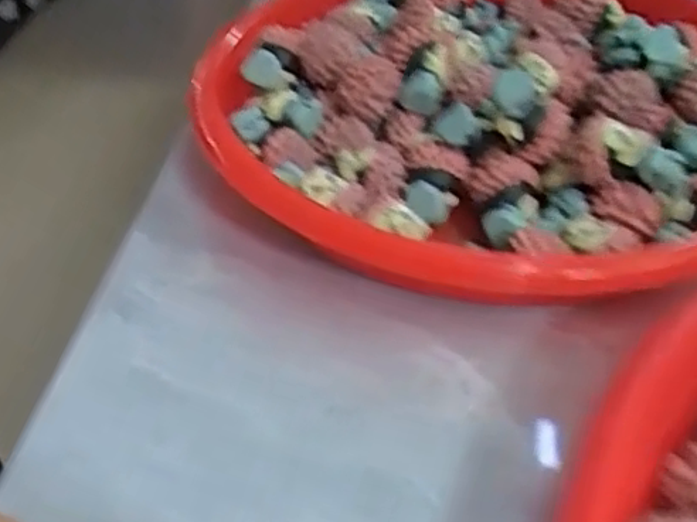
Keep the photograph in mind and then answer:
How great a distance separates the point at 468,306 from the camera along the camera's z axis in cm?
22.6

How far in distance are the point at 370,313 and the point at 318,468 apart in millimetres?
51

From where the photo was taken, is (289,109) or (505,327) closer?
(505,327)

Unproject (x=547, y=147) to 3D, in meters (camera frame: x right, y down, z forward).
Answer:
(0.058, -0.033, 0.235)

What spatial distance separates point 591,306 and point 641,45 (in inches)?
3.42

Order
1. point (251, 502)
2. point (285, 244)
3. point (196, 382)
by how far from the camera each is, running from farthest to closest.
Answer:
1. point (285, 244)
2. point (196, 382)
3. point (251, 502)

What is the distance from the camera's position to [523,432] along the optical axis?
7.52 inches

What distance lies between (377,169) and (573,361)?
0.078 meters

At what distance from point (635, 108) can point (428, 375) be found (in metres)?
0.110

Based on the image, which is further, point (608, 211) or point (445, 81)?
point (445, 81)

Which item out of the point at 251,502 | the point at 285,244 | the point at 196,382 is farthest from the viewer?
the point at 285,244

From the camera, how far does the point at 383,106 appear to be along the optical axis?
25.6 cm

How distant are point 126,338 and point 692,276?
5.70 inches

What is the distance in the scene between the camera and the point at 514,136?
0.236 metres

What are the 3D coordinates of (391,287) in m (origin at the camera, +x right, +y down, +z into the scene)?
(0.012, 0.008, 0.230)

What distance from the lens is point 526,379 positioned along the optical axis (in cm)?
20.6

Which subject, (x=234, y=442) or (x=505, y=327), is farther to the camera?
(x=505, y=327)

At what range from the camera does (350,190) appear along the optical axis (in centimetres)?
23.7

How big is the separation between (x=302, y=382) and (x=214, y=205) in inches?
3.21

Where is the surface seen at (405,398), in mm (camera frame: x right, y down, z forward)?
(14, 34, 200)

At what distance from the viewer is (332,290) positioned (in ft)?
0.758

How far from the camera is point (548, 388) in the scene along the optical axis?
0.663ft

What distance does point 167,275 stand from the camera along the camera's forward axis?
236mm
